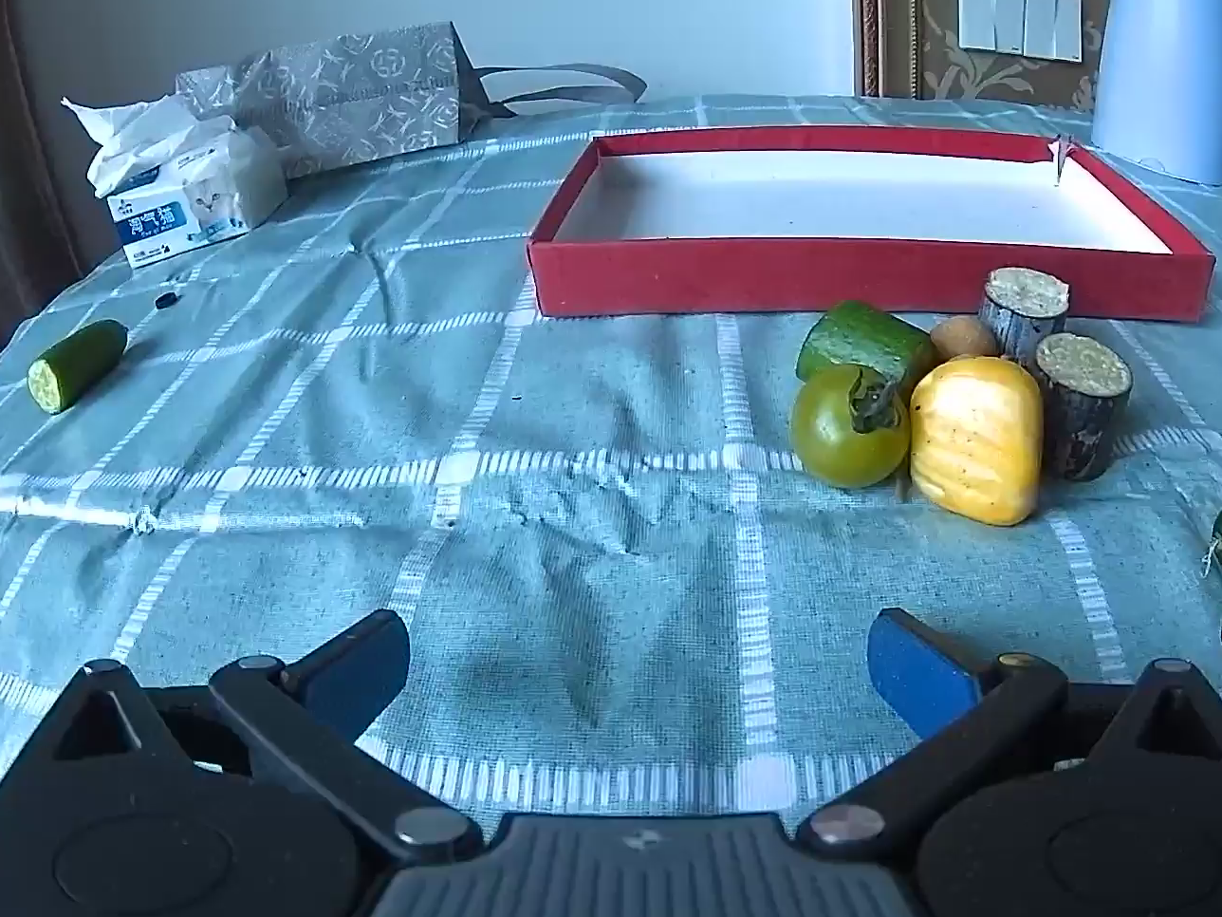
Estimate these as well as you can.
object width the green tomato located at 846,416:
33 millimetres
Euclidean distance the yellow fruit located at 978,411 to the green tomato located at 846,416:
36 millimetres
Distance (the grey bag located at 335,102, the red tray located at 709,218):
401 millimetres
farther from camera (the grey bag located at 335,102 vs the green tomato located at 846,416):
the grey bag
